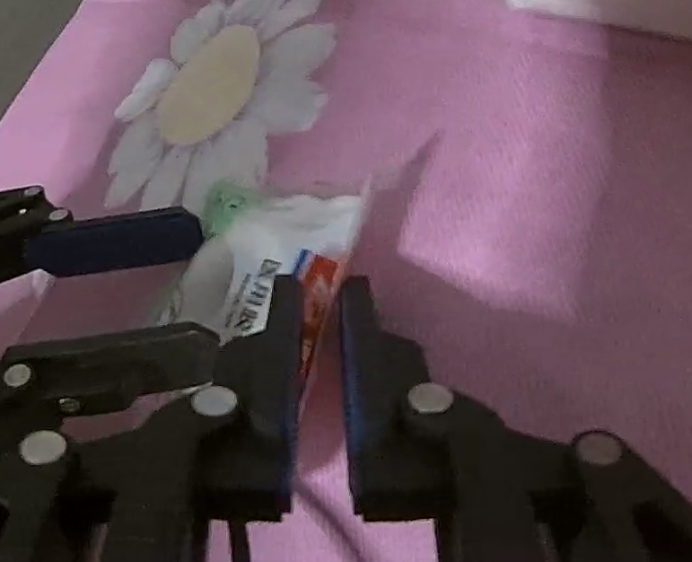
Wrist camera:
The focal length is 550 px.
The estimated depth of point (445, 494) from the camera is 2.8 inches.
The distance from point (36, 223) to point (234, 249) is 2.9 inches.
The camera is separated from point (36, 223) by 6.3 inches.
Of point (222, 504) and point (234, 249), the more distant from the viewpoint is point (234, 249).
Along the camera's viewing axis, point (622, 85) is 4.4 inches out.
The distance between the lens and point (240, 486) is 2.8 inches.
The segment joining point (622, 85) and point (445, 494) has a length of 3.8 inches.
